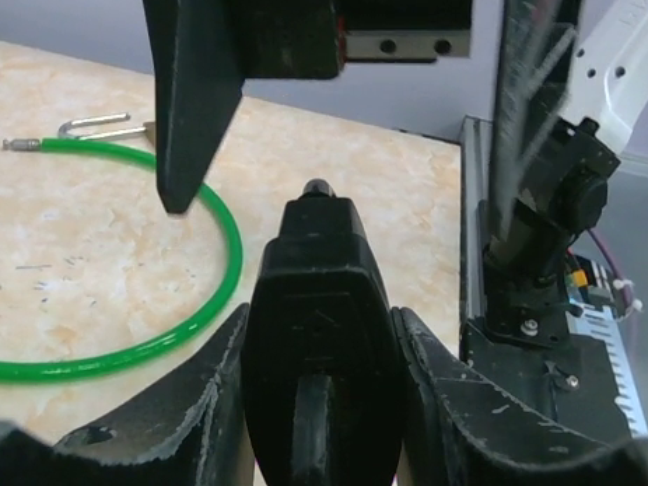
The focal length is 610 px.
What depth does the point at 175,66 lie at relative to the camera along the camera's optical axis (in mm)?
178

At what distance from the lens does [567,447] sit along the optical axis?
66 millimetres

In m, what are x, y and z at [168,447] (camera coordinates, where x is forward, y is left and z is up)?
(0.066, 0.017, -0.022)

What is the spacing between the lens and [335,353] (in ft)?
0.344

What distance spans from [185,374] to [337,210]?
0.048m

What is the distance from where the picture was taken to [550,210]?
456 mm

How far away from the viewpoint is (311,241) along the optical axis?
11.5cm

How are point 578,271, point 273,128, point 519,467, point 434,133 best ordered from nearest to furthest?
point 519,467
point 578,271
point 273,128
point 434,133

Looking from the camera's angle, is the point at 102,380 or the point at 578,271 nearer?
the point at 102,380

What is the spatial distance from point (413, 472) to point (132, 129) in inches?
23.54

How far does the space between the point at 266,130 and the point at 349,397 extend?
606mm

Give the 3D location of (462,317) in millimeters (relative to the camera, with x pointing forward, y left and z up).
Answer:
(497, -114, -61)

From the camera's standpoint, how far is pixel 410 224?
586 mm

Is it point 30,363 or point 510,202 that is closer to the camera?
point 510,202

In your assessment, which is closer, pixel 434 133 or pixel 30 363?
pixel 30 363

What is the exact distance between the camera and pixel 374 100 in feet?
2.562

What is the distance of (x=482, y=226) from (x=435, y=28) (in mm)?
397

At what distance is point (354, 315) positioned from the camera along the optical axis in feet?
0.339

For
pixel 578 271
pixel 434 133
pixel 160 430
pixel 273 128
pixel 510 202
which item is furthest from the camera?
pixel 434 133

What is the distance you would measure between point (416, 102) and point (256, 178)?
0.898 feet

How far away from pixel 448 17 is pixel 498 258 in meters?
0.336

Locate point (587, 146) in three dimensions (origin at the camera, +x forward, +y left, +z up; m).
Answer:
(0.432, -0.189, 0.069)

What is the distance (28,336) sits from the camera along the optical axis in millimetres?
408
